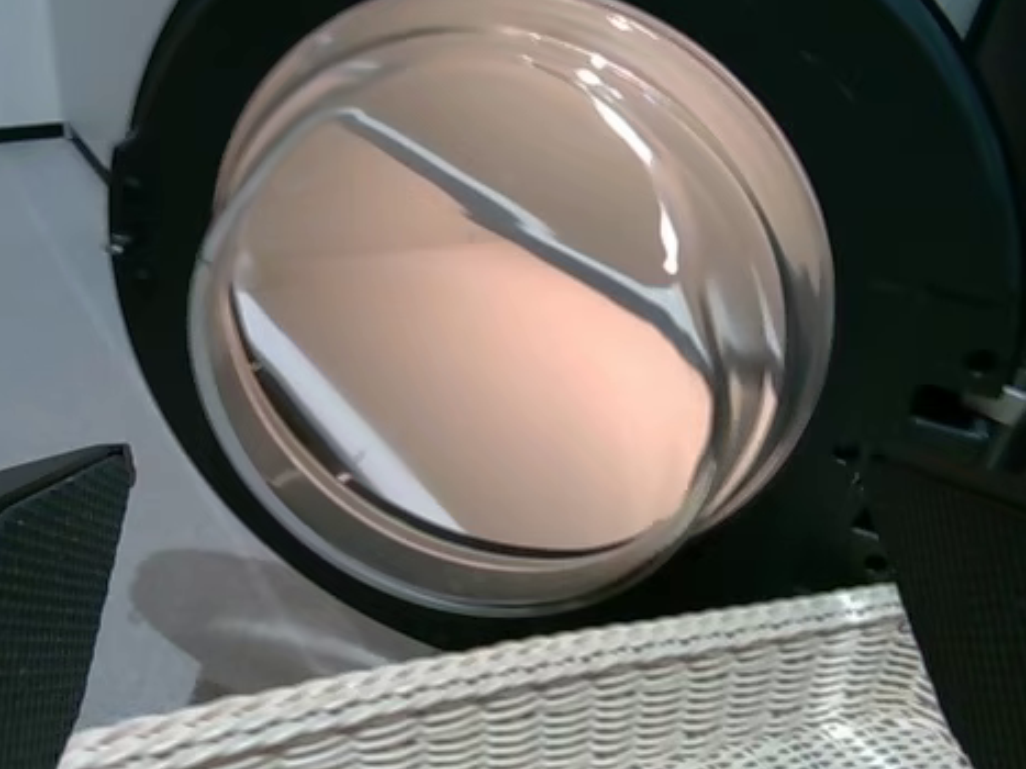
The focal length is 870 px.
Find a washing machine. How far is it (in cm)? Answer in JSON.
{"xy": [565, 203], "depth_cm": 33.5}
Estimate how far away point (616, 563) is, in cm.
37.3
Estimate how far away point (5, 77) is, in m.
1.584
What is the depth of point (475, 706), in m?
0.298
